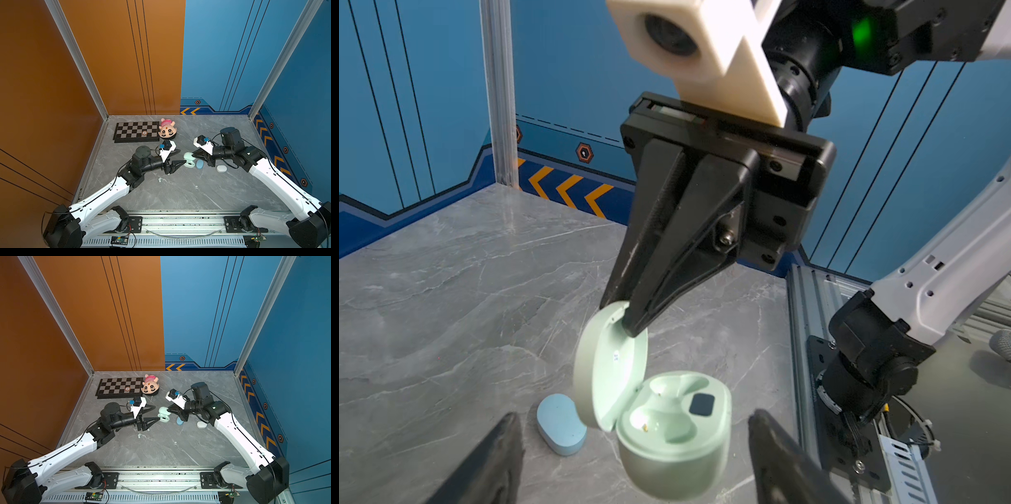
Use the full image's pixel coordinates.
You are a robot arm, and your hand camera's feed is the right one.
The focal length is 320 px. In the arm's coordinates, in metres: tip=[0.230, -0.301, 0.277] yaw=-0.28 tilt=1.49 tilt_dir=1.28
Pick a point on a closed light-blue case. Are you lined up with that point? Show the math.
Closed light-blue case: pixel (560, 429)
Going straight down, the gripper lands at: (627, 456)
Offset right in the picture ~ -0.040 m
Offset up in the picture ~ 0.136 m
Picture right, in the arm's axes = (cos(yaw), sin(yaw)) = (cos(-0.28), sin(-0.28)) = (0.961, -0.276)
Picture up, in the arm's axes = (-sin(yaw), cos(yaw)) = (0.276, 0.961)
Move = offset right * picture right + offset up * picture up = -0.040 * (0.961, -0.276) + 0.136 * (0.276, 0.961) = (-0.001, 0.142) m
Goal = tip + move = (0.230, -0.301) + (-0.001, 0.142) = (0.229, -0.159) m
Distance to move = sqrt((-0.001)**2 + 0.142**2) = 0.142 m
Lined up (within 0.02 m)? 0.142 >= 0.02, so no
